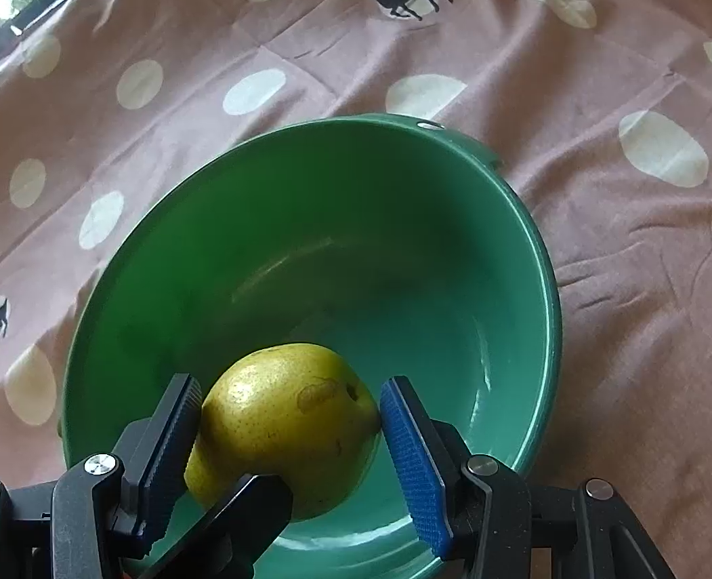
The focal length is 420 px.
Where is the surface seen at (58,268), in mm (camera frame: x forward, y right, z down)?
(350, -302, -20)

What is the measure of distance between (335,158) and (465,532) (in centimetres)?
16.3

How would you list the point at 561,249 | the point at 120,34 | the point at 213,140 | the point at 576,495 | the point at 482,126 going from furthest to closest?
the point at 120,34 > the point at 213,140 > the point at 482,126 > the point at 561,249 > the point at 576,495

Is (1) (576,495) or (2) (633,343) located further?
(2) (633,343)

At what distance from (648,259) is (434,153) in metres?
0.131

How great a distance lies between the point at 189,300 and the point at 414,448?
173mm

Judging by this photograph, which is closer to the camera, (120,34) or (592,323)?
(592,323)

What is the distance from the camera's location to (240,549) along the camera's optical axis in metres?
0.081

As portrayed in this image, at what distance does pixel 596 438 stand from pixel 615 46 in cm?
31.6

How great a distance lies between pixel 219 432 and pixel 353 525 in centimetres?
9.3

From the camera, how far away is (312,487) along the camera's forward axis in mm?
102

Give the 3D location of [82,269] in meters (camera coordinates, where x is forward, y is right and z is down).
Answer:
(0.331, -0.253, -0.018)

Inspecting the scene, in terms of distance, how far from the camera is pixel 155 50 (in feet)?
1.353

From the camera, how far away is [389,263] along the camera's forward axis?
0.213m

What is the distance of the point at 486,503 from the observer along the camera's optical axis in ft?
0.234

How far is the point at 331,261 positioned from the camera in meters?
0.225

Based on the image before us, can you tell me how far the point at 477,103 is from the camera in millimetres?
246

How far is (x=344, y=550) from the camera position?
15.1 cm

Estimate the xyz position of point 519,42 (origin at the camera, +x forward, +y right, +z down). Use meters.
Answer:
(0.265, 0.134, -0.186)

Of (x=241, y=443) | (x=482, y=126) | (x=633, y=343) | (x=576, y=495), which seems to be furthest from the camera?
(x=482, y=126)

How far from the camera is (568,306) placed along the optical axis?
0.599ft

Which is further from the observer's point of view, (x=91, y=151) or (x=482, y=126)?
(x=91, y=151)

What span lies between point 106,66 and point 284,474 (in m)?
0.545
